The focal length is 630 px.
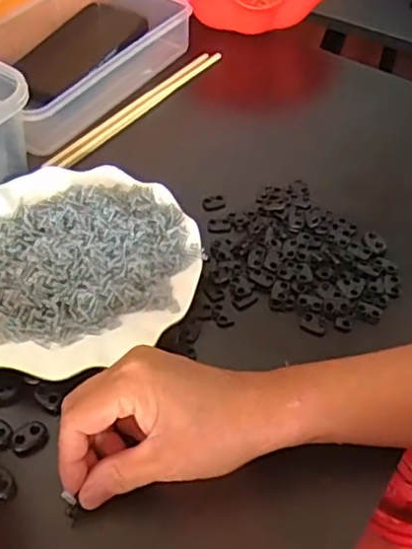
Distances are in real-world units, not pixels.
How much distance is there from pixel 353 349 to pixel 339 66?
1.104 feet

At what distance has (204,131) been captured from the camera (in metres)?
0.61

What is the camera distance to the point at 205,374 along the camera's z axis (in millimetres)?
345

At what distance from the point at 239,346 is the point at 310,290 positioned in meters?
0.07

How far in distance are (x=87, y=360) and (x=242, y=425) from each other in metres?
0.12

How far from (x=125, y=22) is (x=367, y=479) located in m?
0.55

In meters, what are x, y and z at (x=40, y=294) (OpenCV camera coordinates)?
(-0.112, 0.013, 0.423)

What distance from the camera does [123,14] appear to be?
2.243 feet

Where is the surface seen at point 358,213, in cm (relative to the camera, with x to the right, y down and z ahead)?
(12.2, -5.0, 50.5)

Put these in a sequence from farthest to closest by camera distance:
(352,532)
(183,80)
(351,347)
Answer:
(183,80) → (351,347) → (352,532)

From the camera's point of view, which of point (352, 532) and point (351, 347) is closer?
point (352, 532)

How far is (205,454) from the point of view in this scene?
0.33m

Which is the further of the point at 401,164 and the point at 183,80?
the point at 183,80

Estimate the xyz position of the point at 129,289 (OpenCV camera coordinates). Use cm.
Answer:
(-5.3, 1.0, 43.0)

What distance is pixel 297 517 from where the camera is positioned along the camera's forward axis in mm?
359

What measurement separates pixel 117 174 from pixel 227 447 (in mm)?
251

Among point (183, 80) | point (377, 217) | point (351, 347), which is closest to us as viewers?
point (351, 347)

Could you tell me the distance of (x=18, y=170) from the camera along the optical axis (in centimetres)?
50.8

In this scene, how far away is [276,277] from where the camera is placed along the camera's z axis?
456mm

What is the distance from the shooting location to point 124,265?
436mm

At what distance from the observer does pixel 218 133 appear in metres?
0.61

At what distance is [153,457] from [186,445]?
2.0 cm

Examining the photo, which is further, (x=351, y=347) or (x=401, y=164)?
(x=401, y=164)
